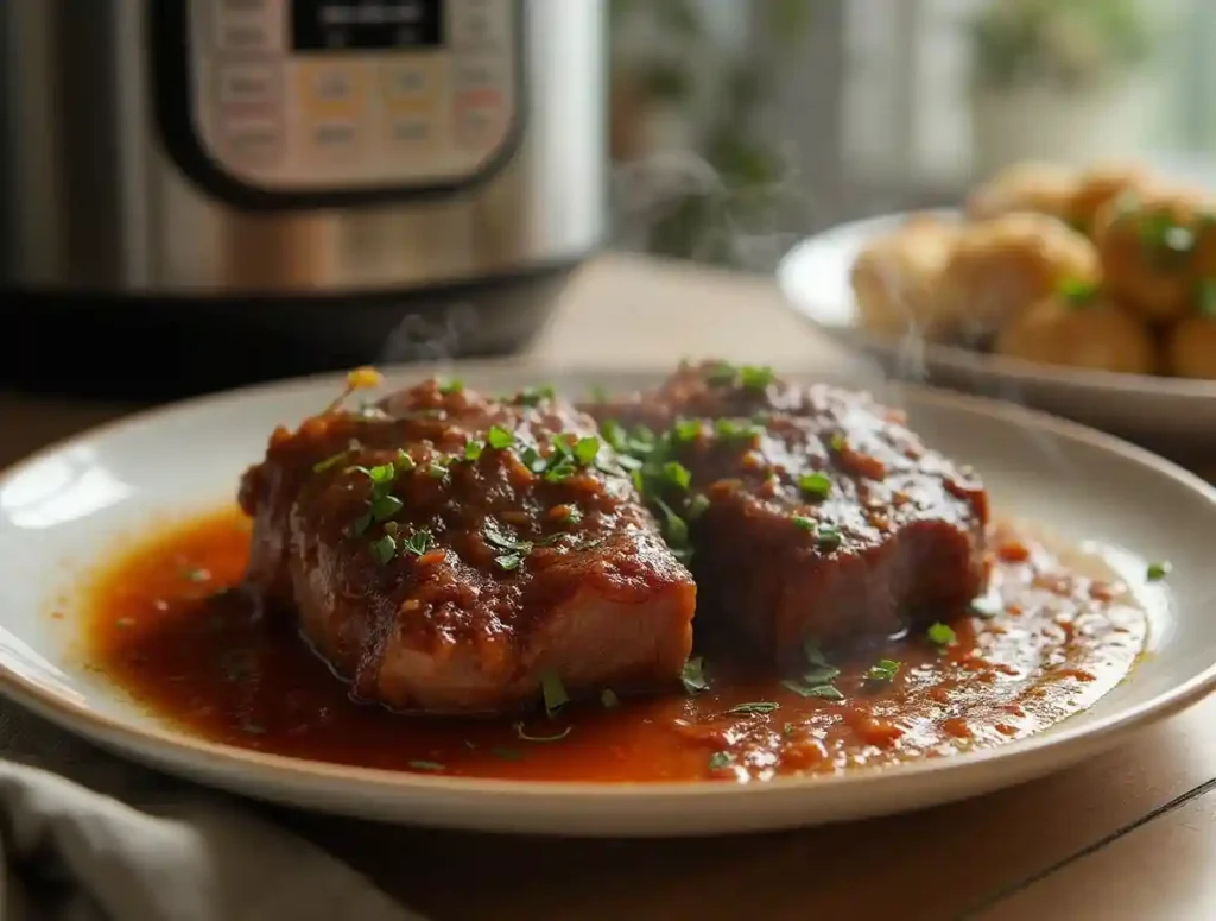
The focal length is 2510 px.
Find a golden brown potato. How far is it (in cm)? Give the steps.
Pixel: (1012, 269)
Opposite edges: (943, 300), (1084, 238)
Apparent size = sqrt((1084 - 943)^2 + (300 - 238)^2) = 154 px
Real size ≈ 5.0 cm
Depth = focal length * real size / apparent size = 2510 * 5.0 / 154 = 81.5 cm
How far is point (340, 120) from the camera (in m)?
0.718
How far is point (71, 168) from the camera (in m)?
0.708
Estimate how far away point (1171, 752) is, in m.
0.513
